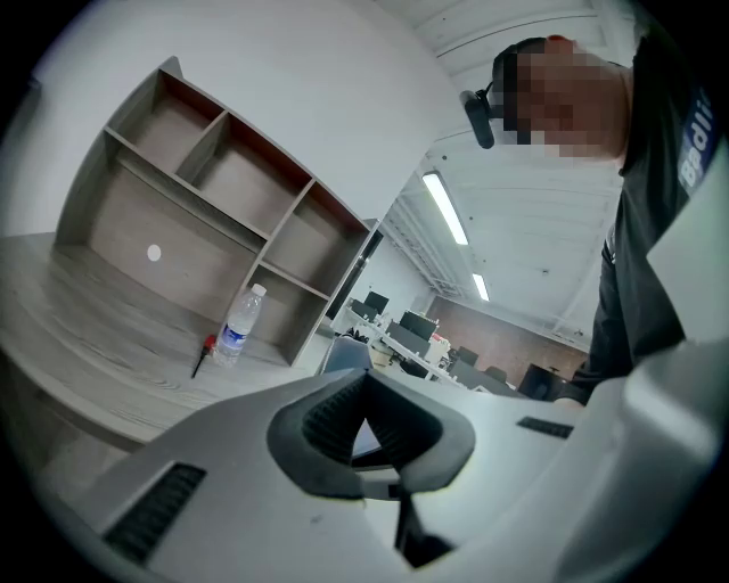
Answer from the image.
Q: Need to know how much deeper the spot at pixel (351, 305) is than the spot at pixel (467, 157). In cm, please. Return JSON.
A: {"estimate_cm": 219}
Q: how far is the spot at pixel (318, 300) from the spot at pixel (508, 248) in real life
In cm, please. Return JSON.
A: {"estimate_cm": 289}
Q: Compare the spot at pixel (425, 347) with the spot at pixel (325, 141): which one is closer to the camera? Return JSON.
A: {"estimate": "spot at pixel (325, 141)"}
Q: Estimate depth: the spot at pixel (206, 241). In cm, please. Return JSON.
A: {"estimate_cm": 39}
